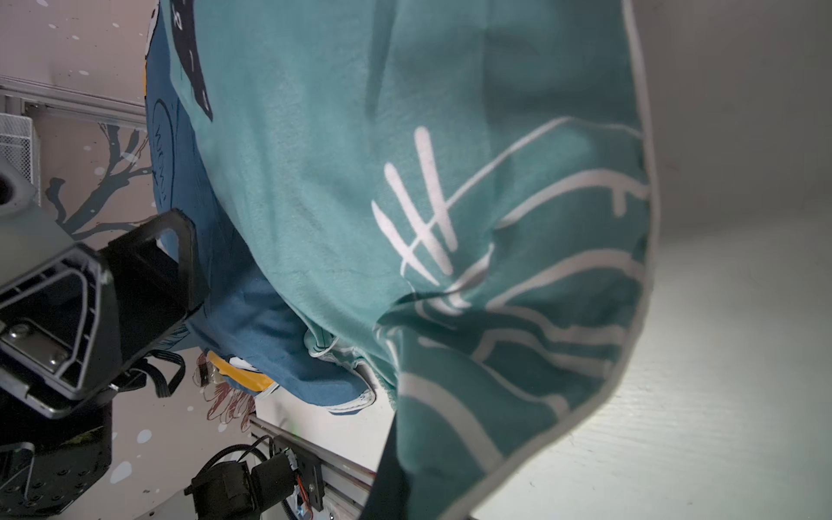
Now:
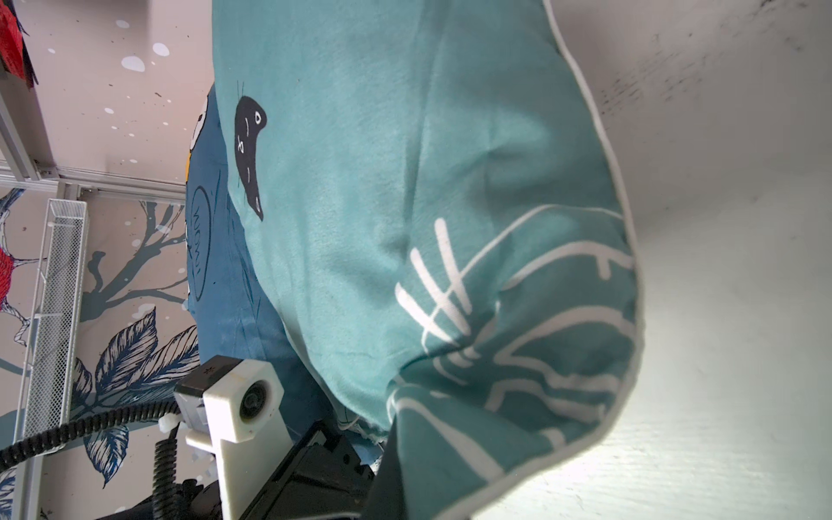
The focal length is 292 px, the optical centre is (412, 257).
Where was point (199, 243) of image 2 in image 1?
[163, 167]
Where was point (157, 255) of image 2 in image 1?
[125, 186]
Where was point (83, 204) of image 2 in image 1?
[28, 121]
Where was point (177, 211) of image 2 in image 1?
[144, 138]
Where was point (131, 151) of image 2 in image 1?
[80, 59]
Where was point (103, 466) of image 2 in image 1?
hidden
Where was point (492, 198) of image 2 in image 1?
moved
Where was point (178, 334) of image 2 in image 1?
hidden
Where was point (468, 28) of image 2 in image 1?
out of view
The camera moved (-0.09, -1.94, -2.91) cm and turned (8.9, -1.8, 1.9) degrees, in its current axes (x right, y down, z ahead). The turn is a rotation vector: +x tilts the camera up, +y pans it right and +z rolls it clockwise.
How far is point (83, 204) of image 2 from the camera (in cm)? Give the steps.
Match in image 1: (28, 121)
Lens distortion: small, but non-square pixels can throw off triangulation
Depth ~ 62.9 cm
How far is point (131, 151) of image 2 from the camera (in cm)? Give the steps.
Match in image 1: (80, 59)
Lens distortion: small, but non-square pixels can throw off triangulation
Depth ~ 68.4 cm
